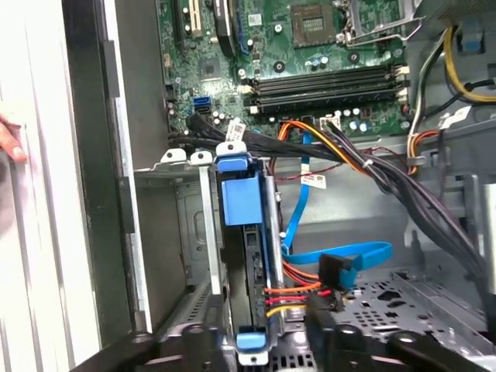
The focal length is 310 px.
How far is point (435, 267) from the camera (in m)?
0.292
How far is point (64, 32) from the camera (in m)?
0.164
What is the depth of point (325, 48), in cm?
30.8
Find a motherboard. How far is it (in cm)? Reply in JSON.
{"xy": [262, 62], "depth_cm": 31.3}
